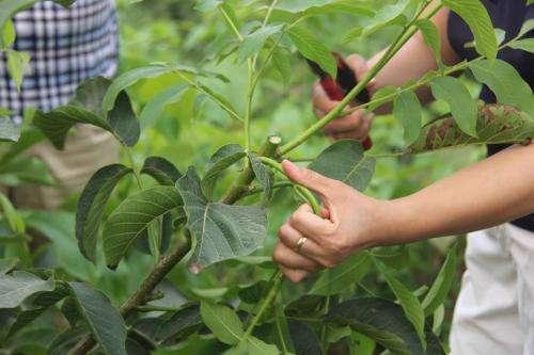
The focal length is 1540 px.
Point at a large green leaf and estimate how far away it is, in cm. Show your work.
Pixel: (146, 75)
Endpoints: (106, 92), (224, 77)
Span in pixels = √((224 − 106)² + (92 − 77)²) = 119 px
Physical span ≈ 14.3 cm
Depth = focal length × physical span ÷ span in pixels = 1540 × 14.3 ÷ 119 = 185.1 cm
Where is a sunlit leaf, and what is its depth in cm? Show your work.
Pixel: (219, 225)
Endpoints: (176, 186), (251, 252)
Span in pixels = √((251 − 176)² + (252 − 186)²) = 100 px
Physical span ≈ 10.8 cm
Depth = focal length × physical span ÷ span in pixels = 1540 × 10.8 ÷ 100 = 166.3 cm
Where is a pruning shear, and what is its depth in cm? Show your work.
Pixel: (341, 85)
Endpoints: (307, 59), (372, 146)
Span in pixels = √((372 − 307)² + (146 − 59)²) = 109 px
Physical span ≈ 15.2 cm
Depth = focal length × physical span ÷ span in pixels = 1540 × 15.2 ÷ 109 = 214.8 cm
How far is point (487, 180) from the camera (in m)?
1.81
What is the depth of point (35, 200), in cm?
299.0
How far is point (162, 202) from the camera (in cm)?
174.1
